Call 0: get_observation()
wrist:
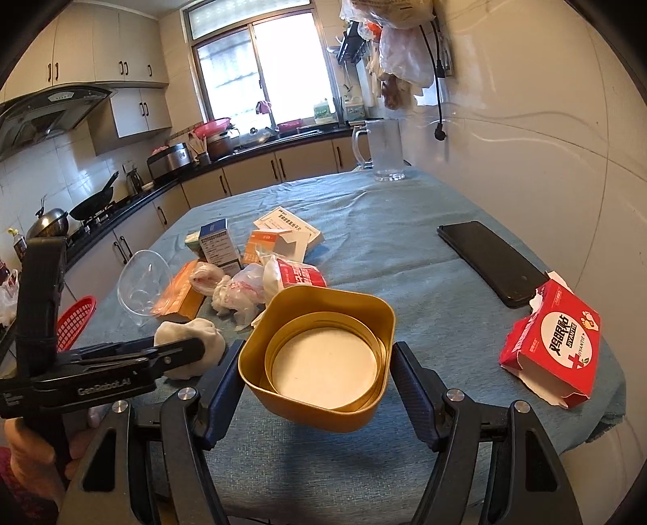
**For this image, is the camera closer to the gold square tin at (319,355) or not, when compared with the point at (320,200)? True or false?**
true

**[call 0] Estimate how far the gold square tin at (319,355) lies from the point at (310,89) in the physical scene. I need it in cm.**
approximately 221.7 cm

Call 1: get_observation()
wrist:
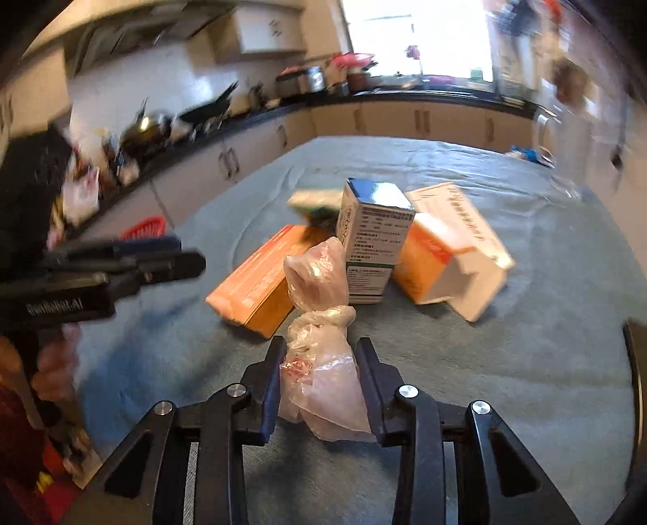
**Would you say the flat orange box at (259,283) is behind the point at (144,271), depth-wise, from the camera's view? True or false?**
true

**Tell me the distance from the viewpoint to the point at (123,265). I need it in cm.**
approximately 9.9 cm

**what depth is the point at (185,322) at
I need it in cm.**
approximately 19.4 cm

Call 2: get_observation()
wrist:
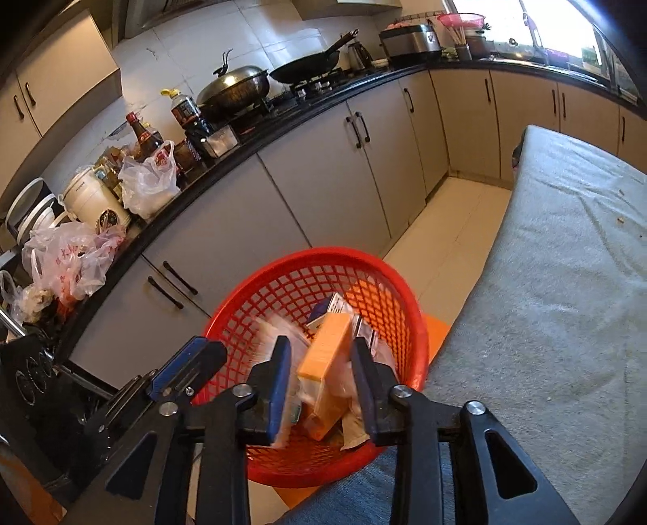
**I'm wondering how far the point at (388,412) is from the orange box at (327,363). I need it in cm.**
approximately 11.8 cm

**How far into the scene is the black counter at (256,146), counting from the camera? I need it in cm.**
approximately 57.3 cm

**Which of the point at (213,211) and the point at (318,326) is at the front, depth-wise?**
the point at (318,326)

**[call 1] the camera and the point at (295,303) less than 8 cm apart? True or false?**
false

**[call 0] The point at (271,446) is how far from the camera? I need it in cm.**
approximately 13.1 cm

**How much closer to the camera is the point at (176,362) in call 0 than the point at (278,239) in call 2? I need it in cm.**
59.1 cm

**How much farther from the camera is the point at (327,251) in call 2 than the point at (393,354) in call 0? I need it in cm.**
12.4 cm

